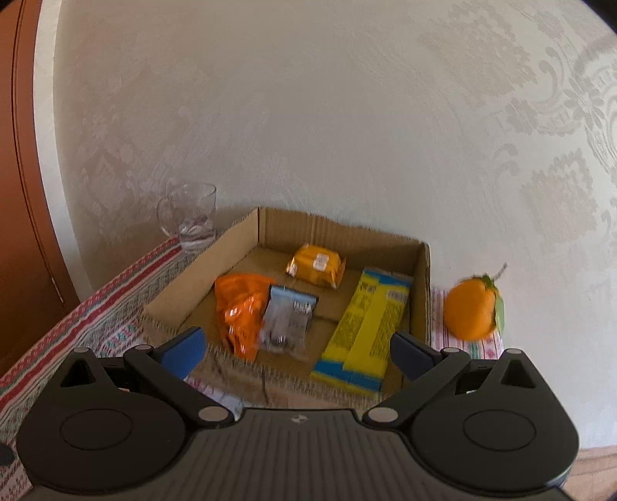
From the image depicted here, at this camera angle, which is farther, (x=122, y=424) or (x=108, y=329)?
(x=108, y=329)

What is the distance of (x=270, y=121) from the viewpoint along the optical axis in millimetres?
372

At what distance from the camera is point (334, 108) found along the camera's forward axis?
33.5 cm

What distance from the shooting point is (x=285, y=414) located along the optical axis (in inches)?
2.19

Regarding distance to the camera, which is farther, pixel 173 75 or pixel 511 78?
pixel 173 75

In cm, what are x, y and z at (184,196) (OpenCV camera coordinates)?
(-18.0, -10.7, 41.7)

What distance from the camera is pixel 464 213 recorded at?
13.44 inches

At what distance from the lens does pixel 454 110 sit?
11.04 inches

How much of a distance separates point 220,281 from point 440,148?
32.7cm

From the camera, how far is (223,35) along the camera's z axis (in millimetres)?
317

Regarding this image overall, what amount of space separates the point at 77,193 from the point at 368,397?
869 mm

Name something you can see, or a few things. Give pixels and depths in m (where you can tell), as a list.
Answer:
- orange (472, 308): 0.297 m
- brown door (19, 193)

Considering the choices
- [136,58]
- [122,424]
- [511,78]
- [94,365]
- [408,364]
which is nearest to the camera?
[122,424]

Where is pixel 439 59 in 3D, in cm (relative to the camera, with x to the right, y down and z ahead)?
(17.1, -25.1, 25.2)

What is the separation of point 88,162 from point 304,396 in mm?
732

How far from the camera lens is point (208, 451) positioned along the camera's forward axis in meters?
0.044

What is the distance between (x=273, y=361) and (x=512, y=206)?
14.32 inches

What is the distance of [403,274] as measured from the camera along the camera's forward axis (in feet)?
1.270
